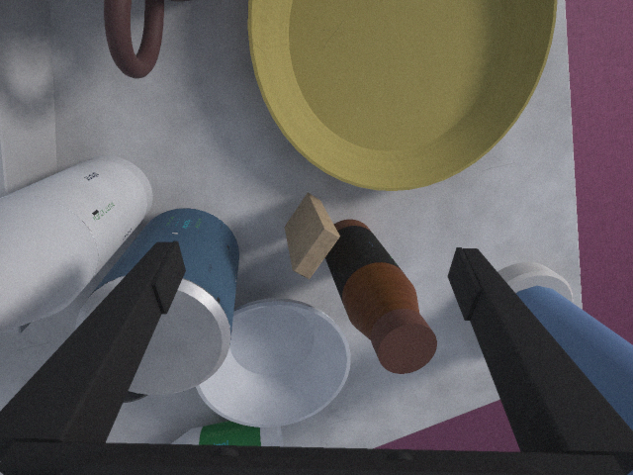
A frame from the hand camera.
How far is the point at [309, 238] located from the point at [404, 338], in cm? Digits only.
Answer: 8.0
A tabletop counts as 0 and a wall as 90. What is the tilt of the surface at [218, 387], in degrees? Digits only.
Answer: 59
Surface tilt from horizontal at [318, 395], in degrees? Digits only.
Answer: 64
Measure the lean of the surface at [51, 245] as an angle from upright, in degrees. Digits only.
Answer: 21
